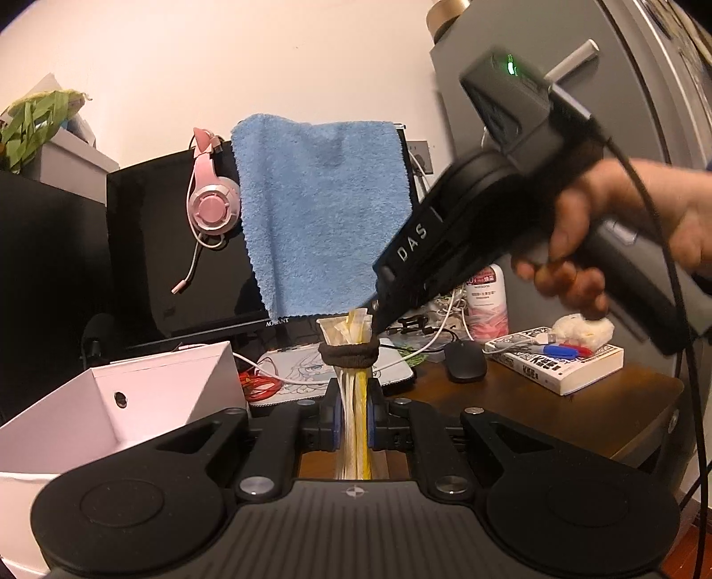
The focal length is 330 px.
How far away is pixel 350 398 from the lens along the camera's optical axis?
0.389ft

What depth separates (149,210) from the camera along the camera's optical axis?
48.4 cm

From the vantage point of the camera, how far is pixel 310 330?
64.8 cm

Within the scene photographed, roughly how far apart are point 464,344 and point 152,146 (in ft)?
2.496

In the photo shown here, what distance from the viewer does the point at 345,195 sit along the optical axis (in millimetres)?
554

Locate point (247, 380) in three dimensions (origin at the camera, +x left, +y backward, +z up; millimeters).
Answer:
(156, -449, -96)

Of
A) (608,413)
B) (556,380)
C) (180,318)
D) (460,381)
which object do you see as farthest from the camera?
(180,318)

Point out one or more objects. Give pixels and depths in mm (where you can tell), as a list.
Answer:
- open white box [134, 401]: 341 mm
- black elastic band [349, 355]
- blue towel [321, 209]: 541 mm
- shopping bag [354, 414]: 116 mm
- wooden desk [556, 414]: 281 mm
- pink headset [212, 205]: 460 mm

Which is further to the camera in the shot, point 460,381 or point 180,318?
point 180,318

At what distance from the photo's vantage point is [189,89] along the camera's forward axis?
0.581 m

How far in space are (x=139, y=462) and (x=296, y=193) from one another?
525 mm

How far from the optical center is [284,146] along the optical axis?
50.6cm

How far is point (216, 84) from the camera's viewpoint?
59.4cm

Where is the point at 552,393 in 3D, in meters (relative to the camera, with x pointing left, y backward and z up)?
(-0.222, -0.323, -0.093)

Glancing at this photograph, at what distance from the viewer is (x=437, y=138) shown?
2.354 feet

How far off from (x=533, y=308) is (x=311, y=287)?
15.43 inches

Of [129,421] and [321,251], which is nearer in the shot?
[129,421]

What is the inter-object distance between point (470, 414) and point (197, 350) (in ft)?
1.128
